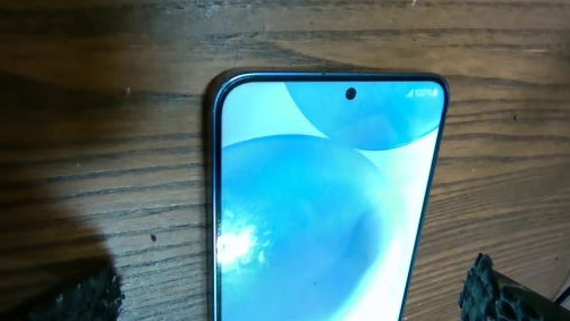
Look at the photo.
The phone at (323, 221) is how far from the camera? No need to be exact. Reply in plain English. 0.11 m, roughly.
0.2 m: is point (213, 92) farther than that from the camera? no
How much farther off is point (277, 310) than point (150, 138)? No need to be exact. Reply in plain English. Looks like 0.03 m.
